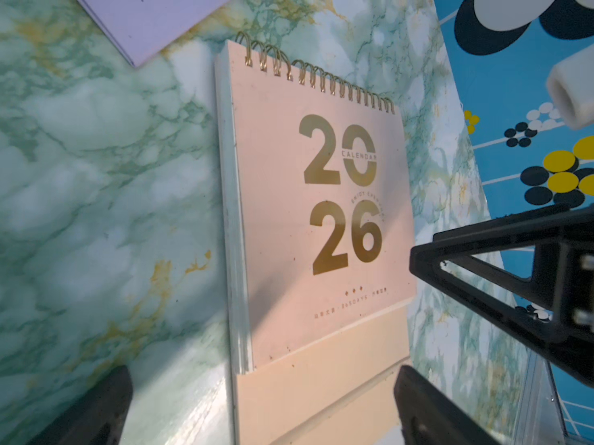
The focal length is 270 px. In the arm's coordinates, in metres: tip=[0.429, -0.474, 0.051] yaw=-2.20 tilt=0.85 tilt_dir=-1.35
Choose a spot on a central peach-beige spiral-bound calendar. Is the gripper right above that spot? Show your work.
Central peach-beige spiral-bound calendar: at (315, 167)
Going straight down, the gripper lands at: (219, 358)
Error right in the image ≈ 0.049 m
Error up in the image ≈ 0.087 m
Image right, in the arm's axes = (cos(yaw), sin(yaw)) = (cos(-2.20), sin(-2.20)) = (-0.589, -0.808)
Image up, in the arm's axes = (-sin(yaw), cos(yaw)) = (0.808, -0.589)
Move = error right * image right + error up * image up = 0.049 * (-0.589, -0.808) + 0.087 * (0.808, -0.589) = (0.041, -0.091) m
New position = tip + move = (0.429, -0.474) + (0.041, -0.091) = (0.470, -0.565) m
Distance to move = sqrt(0.041^2 + (-0.091)^2) = 0.100 m
Lined up (within 0.02 m)? 0.100 >= 0.02, so no
